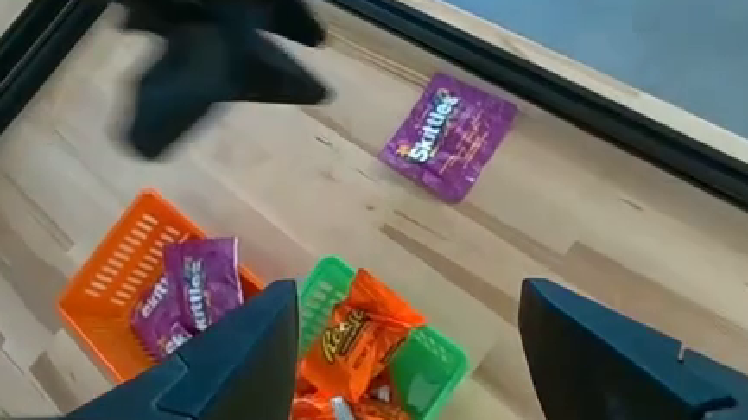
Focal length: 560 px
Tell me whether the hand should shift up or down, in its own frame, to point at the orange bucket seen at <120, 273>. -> down
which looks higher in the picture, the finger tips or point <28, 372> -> the finger tips
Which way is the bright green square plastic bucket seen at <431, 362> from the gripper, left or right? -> right
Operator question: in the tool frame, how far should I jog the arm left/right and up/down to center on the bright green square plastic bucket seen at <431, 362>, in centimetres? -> 2.8 cm right / 15.7 cm down
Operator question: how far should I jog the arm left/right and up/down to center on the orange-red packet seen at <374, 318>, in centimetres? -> 0.8 cm left / 12.2 cm down
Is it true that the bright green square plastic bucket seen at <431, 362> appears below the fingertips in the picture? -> yes
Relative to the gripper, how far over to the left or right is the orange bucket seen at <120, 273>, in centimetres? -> 20.5 cm left
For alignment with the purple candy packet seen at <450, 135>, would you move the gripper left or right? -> right
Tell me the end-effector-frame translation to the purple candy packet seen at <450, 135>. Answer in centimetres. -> 4.8 cm right / 4.0 cm down / 31.3 cm forward
